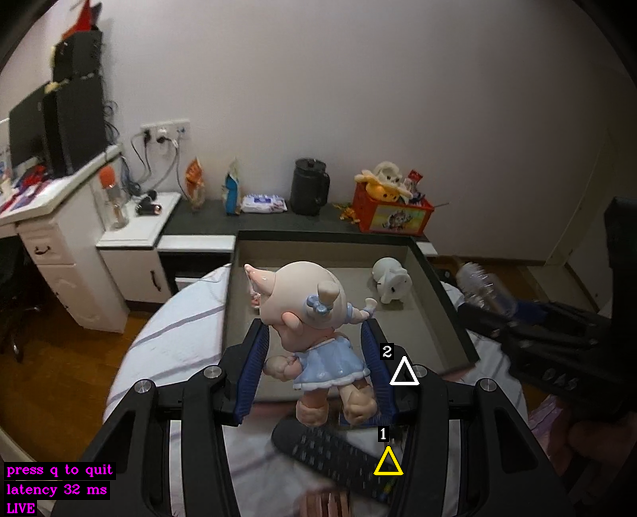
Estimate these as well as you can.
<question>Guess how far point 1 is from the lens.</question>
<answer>~182 millimeters</answer>
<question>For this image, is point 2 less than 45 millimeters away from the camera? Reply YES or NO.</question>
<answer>NO</answer>
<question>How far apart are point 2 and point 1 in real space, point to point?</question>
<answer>~203 millimeters</answer>
